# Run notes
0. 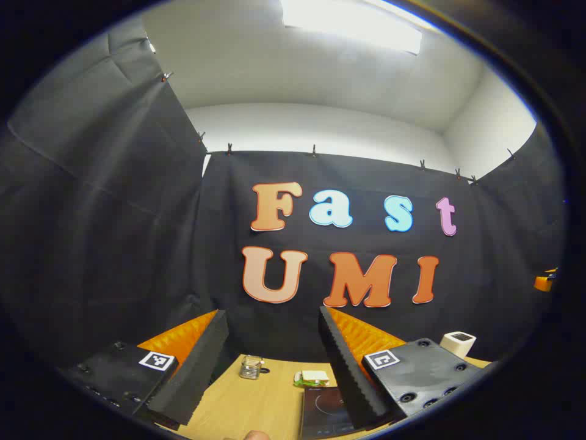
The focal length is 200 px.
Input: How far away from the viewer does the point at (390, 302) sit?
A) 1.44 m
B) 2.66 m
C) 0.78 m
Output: C
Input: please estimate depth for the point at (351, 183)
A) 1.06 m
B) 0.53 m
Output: A
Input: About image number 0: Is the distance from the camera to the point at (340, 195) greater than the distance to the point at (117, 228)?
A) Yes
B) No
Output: A
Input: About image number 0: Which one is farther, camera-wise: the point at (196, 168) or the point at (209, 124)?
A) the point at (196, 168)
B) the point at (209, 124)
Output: B
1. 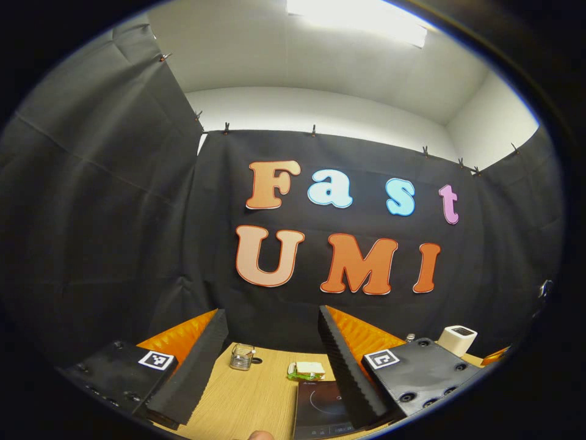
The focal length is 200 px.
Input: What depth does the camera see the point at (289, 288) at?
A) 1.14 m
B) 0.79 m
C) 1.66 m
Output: B
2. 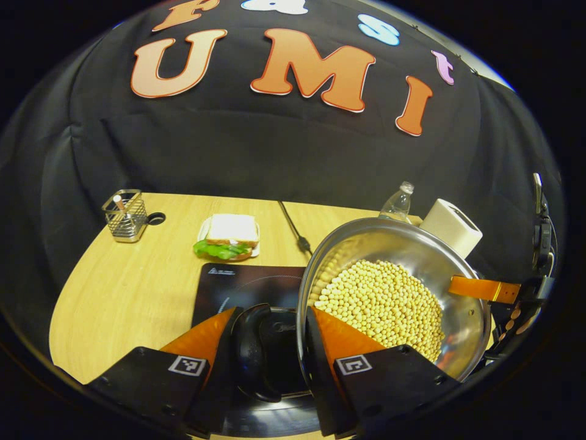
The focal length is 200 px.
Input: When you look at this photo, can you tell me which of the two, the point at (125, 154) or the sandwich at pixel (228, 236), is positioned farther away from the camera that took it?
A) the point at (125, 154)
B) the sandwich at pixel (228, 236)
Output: A
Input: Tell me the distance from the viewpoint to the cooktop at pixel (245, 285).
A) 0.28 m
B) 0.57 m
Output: A
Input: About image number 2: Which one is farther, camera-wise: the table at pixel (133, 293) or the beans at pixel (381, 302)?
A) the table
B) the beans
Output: A
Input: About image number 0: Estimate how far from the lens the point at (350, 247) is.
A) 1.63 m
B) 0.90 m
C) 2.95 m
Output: B
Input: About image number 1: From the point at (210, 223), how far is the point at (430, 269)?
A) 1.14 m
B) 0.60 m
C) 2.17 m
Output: A
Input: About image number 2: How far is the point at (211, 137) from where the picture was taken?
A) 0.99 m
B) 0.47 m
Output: B
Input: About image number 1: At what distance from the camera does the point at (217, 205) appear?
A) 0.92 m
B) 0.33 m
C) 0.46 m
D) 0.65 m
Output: A
